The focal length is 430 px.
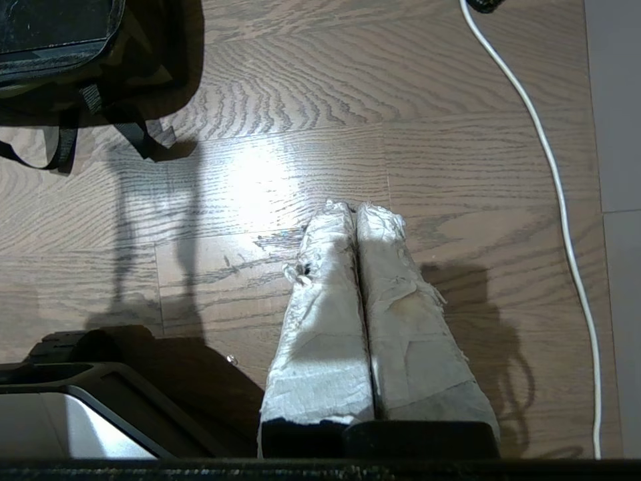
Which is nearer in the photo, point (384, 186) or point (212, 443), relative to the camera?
point (212, 443)

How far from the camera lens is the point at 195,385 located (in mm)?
591

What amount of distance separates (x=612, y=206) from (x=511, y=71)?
213 mm

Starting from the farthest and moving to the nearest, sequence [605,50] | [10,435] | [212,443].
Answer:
1. [605,50]
2. [212,443]
3. [10,435]

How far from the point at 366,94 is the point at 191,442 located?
45.6 centimetres

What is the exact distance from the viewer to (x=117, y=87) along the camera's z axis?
0.503 m

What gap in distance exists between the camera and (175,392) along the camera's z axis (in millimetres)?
593

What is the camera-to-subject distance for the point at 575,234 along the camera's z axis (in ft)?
1.844

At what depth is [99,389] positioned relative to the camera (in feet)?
1.155

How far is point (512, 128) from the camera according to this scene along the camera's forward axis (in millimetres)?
564

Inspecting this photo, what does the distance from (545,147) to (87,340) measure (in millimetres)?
620

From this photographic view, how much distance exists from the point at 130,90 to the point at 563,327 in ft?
2.070

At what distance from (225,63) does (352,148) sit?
207mm

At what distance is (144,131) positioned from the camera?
1.908 ft

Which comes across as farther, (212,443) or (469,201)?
(469,201)

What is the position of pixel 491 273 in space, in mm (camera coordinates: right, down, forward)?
(224, 44, 569)

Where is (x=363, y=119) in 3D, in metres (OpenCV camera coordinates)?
(0.057, -0.160, 0.574)

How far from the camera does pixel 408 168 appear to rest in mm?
572

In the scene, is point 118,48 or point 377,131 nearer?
point 118,48

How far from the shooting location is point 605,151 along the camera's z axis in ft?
1.782

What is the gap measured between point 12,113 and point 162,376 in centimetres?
38.9

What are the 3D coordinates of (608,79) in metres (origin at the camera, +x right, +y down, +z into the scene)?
(0.352, -0.196, 0.528)

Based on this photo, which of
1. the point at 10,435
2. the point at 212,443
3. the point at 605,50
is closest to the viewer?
the point at 10,435
